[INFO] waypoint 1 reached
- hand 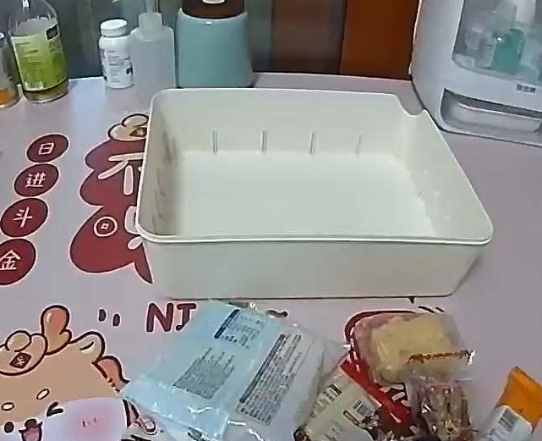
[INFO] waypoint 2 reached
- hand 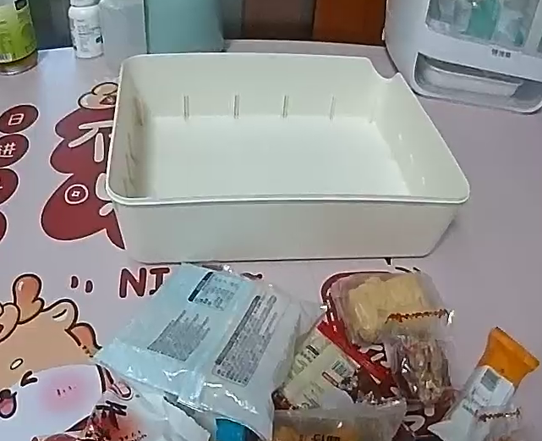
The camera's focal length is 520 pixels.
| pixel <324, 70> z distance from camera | 60 cm |
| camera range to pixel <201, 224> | 42 cm |
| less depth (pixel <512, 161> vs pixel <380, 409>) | Pixel <380, 409> |
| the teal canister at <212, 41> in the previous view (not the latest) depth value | 68 cm |
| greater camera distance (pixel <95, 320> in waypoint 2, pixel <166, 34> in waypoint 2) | Pixel <166, 34> in waypoint 2 |
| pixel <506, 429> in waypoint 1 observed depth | 37 cm |
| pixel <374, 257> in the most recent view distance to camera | 49 cm |
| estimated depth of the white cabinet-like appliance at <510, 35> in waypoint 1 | 64 cm |
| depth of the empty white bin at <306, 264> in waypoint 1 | 44 cm |
